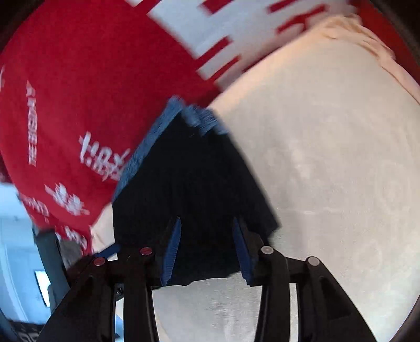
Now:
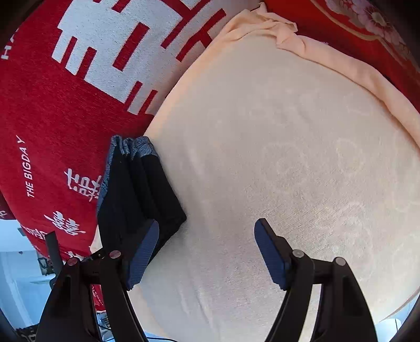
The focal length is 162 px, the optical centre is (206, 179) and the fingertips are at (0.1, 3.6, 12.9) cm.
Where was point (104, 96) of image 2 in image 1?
[174, 39]
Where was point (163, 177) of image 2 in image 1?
[244, 167]
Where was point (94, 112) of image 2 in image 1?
[149, 59]
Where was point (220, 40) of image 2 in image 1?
[318, 32]
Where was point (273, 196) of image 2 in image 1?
[387, 219]
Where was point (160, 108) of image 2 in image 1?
[233, 82]
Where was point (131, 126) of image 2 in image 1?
[192, 94]
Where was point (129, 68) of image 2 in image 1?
[222, 15]
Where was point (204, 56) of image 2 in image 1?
[300, 41]
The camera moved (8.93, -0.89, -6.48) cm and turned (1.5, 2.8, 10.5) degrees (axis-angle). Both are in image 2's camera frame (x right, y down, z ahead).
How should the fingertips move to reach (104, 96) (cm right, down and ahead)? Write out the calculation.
In image 1: (174, 39)
Lens distortion: too large to triangulate
Estimated depth ~ 18.7 cm
Right of the camera ~ -15.5 cm
Down from the camera ~ -12.6 cm
Offset = (right, down, depth) - fingertips = (-15.5, -12.6, 18.7) - (0.1, 3.6, 12.9) = (-15.6, -16.2, 5.8) cm
Is that point where the fingertips would close? no
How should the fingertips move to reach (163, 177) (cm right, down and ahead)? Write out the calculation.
In image 1: (244, 167)
Lens distortion: small
Without the rotation = (244, 167) rotated by (-1.5, -2.8, -10.5) degrees = (233, 165)
Disparity in x = 233 - 163 = 70 px
Pixels from centre = 233 - 206 = 27 px
Depth = (focal length * move right - pixels from centre * move ahead) / disparity = (162 * 8.93 - 27 * (-6.48)) / 70 = (1446.66 - (-174.96)) / 70 = 1621.62 / 70 = 23.2 cm
Right of the camera = (x - centre x) * depth / focal length = (163 - 206) * 23.2 / 162 = -6.2 cm
Down from the camera = (y - centre y) * depth / focal length = (177 - 179) * 23.2 / 162 = -0.3 cm
Offset = (right, down, depth) - fingertips = (-6.2, -0.3, 23.2) - (0.1, 3.6, 12.9) = (-6.3, -3.9, 10.3) cm
Is that point where the fingertips would close? no
